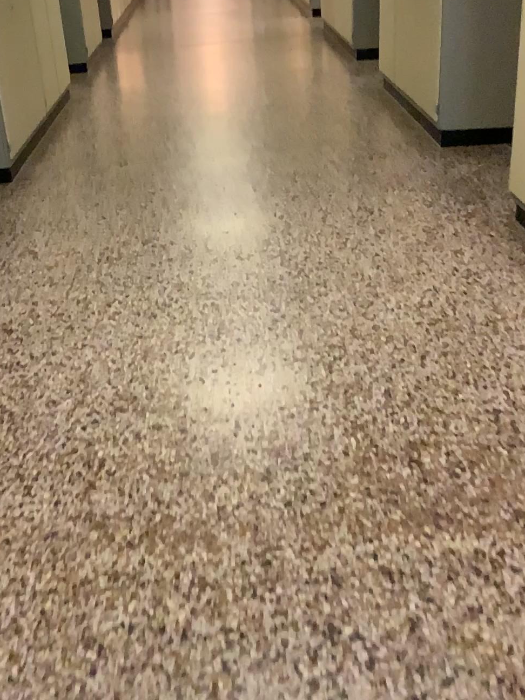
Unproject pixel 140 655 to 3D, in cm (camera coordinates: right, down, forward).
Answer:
(-26, 65, 187)

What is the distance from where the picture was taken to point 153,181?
4905 mm

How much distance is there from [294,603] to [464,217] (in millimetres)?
2628

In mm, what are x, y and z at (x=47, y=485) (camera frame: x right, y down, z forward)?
(-609, 384, 2436)

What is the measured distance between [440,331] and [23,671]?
6.15 ft

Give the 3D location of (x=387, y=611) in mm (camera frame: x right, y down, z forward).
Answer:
(275, 574, 1961)

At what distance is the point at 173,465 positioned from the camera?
2.51 metres

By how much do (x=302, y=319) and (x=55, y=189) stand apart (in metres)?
2.24

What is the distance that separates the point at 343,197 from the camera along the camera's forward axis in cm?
451

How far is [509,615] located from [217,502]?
786mm

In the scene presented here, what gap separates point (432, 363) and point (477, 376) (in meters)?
0.16

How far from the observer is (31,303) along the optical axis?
3567 mm

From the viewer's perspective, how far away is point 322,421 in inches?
105

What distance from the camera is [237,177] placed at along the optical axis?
4893 mm

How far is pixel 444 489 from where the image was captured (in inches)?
91.7

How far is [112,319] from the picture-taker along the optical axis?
3.38 meters

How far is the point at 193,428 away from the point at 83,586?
722mm

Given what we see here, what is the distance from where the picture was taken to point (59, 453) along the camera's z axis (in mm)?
2579
